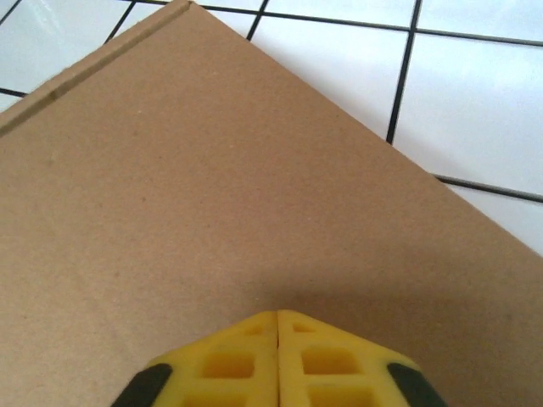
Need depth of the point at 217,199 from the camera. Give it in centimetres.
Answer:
It's 12.3 centimetres away.
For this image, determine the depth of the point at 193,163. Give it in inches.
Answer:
Roughly 5.1 inches from the viewpoint.
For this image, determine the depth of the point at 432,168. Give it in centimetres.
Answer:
Estimated at 16.6 centimetres.
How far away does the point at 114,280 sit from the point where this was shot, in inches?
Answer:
I'd say 4.4 inches.
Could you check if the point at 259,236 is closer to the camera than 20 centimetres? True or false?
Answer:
true
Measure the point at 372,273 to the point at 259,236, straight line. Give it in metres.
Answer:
roughly 0.040 metres
